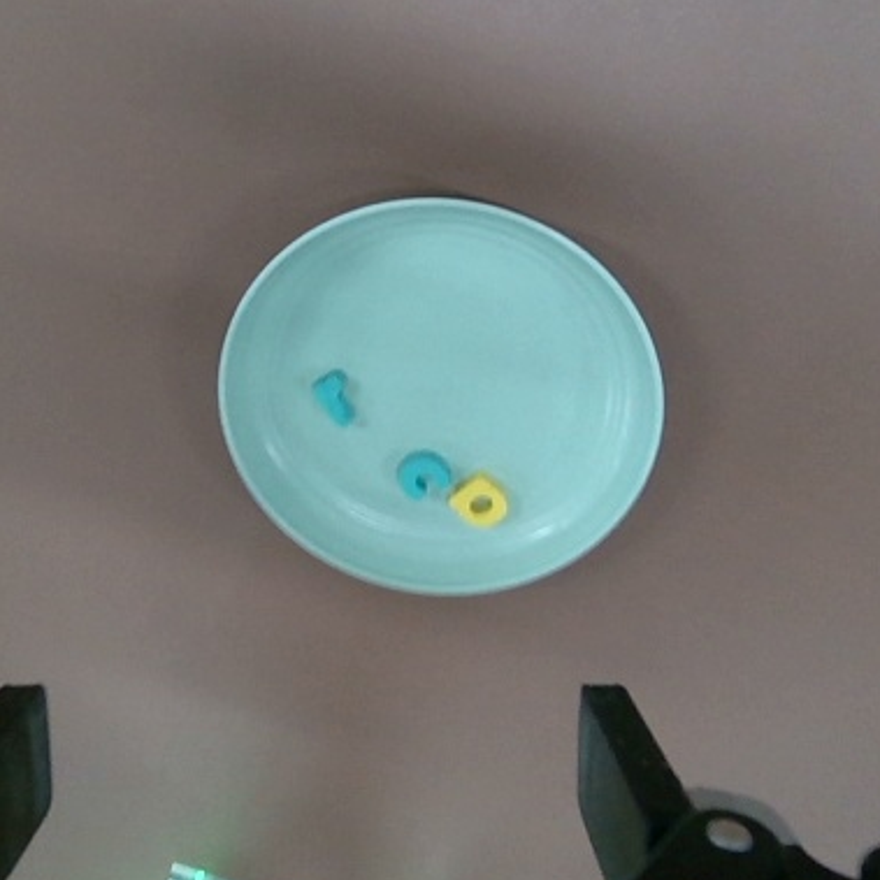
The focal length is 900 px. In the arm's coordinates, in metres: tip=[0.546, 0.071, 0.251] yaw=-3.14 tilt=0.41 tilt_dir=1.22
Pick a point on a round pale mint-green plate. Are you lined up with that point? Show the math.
Round pale mint-green plate: at (488, 342)
Where the gripper would land: (434, 243)
Error right in the image ≈ 0.024 m
Error up in the image ≈ -0.046 m
Image right, in the arm's axes = (cos(yaw), sin(yaw)) = (cos(-3.14), sin(-3.14)) = (-1.000, -0.002)
Image up, in the arm's axes = (-sin(yaw), cos(yaw)) = (0.002, -1.000)
Move = error right × image right + error up × image up = 0.024 × (-1.000, -0.002) + (-0.046) × (0.002, -1.000) = (-0.024, 0.046) m
Target = tip + move = (0.546, 0.071) + (-0.024, 0.046) = (0.522, 0.117) m
Length of the move = √((-0.024)² + 0.046²) = 0.052 m
Lined up (within 0.02 m)? 0.052 ≥ 0.02, so no
